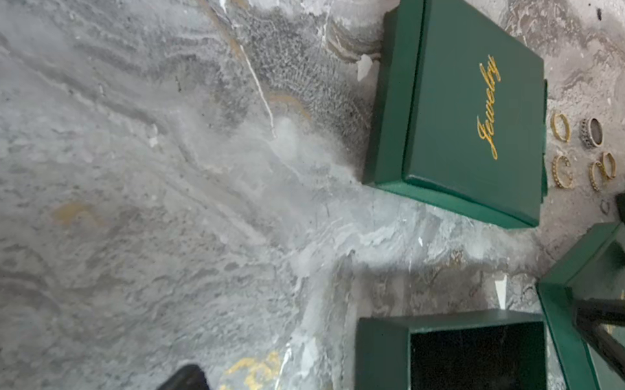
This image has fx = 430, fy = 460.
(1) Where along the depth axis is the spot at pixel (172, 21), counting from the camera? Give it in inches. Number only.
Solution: 6.1
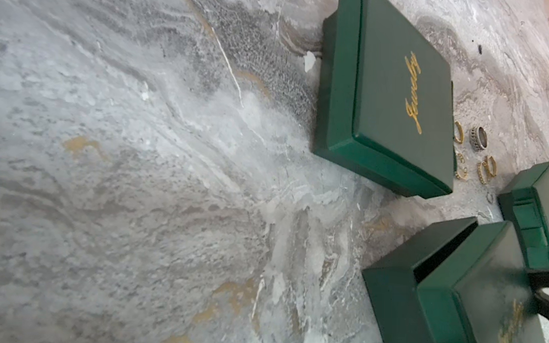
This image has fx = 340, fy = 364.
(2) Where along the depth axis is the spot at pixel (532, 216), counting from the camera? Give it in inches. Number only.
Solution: 10.1
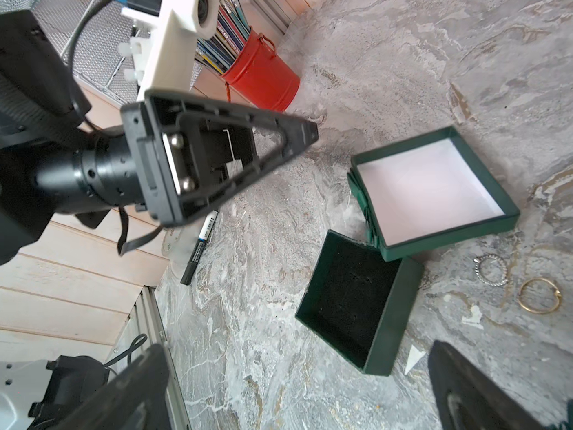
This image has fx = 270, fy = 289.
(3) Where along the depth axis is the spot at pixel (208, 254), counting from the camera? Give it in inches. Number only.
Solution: 20.1
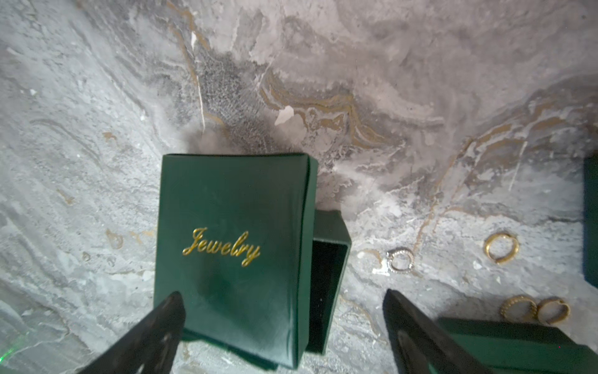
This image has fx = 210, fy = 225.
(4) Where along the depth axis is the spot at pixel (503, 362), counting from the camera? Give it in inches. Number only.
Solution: 4.9
